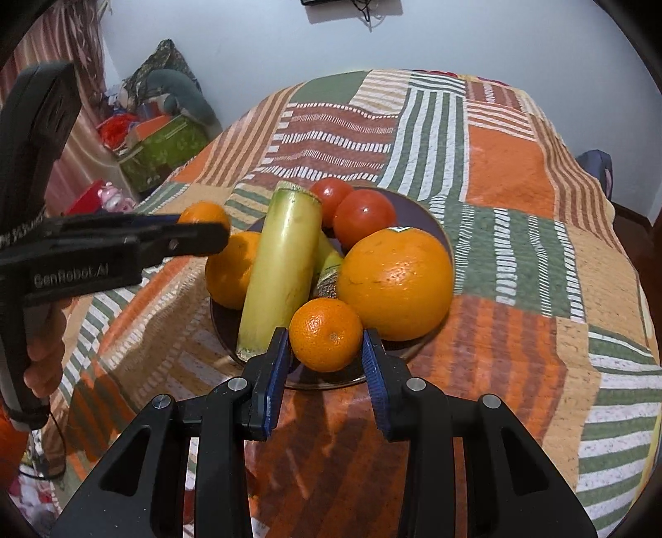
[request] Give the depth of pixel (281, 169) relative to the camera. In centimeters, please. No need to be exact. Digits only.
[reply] 33
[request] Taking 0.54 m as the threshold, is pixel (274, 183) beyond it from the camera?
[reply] No.
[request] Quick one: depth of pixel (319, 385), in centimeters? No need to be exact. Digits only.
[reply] 13
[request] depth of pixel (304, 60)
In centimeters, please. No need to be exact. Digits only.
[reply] 89
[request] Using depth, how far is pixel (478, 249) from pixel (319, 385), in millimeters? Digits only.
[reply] 155
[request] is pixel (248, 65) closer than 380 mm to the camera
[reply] No.
